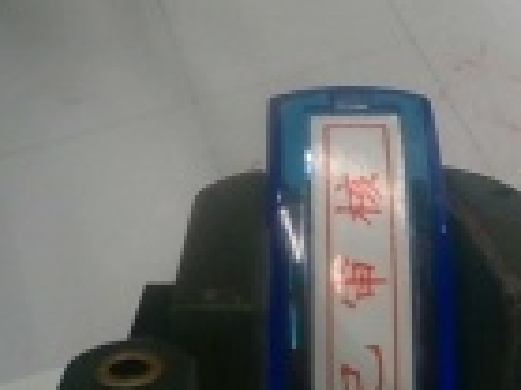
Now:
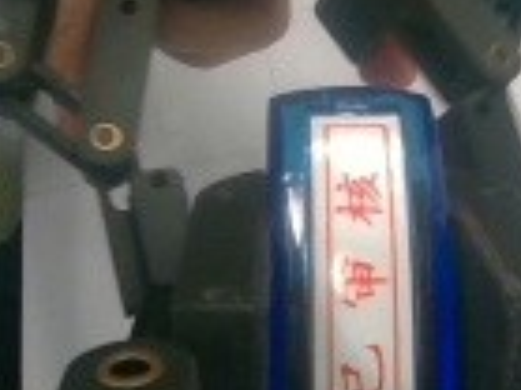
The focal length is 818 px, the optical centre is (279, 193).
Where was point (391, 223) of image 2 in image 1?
moved
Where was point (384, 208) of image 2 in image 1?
moved
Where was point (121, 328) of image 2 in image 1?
[37, 301]
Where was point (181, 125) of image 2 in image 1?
[83, 93]
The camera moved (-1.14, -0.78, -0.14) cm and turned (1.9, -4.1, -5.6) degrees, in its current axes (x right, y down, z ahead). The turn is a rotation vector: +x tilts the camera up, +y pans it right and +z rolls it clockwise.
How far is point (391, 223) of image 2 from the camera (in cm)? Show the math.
Match in image 1: it moved, so can't triangulate
Depth: about 9.2 cm
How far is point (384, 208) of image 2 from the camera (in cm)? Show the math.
Match in image 1: it moved, so can't triangulate
Depth: about 9.3 cm
